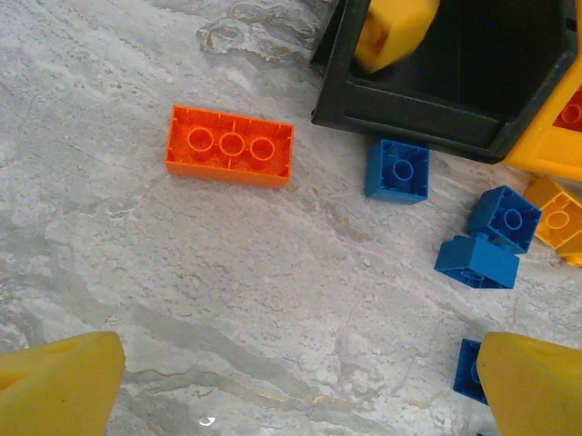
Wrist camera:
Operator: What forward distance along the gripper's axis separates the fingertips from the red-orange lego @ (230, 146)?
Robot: 121 mm
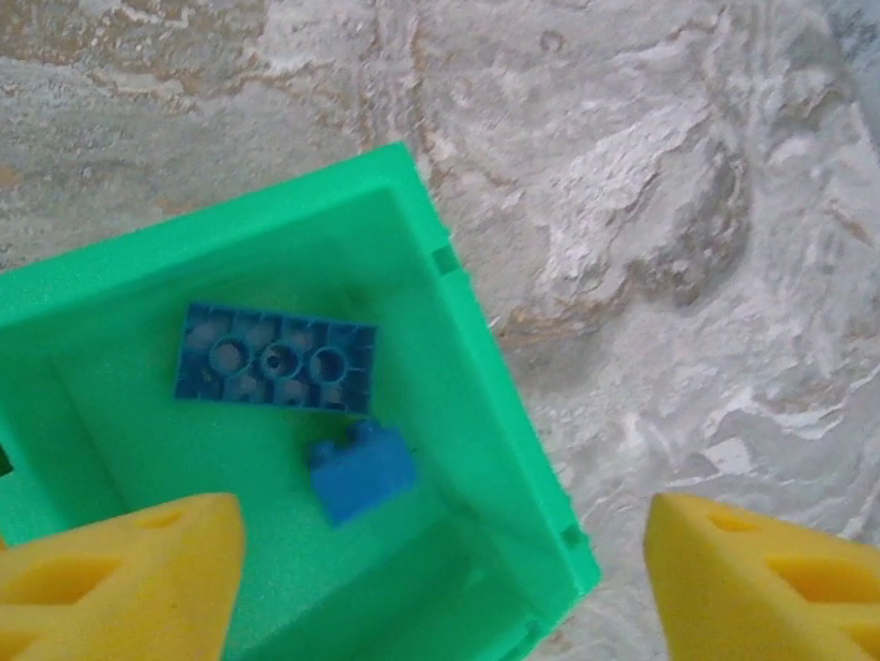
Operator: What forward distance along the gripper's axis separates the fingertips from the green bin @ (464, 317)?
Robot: 75 mm
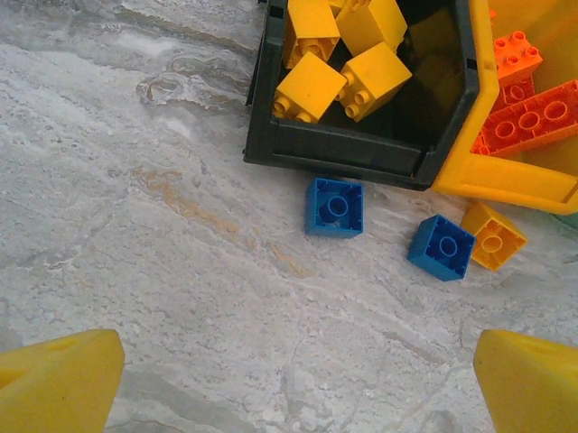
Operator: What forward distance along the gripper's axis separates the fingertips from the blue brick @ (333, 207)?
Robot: 136 mm
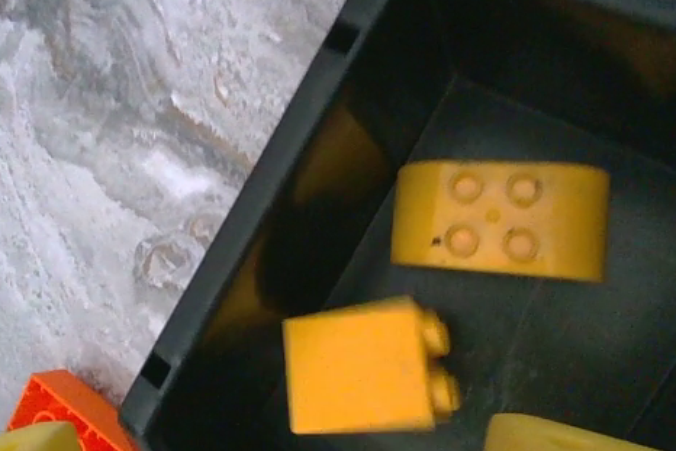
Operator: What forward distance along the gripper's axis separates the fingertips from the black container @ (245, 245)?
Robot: 49 mm
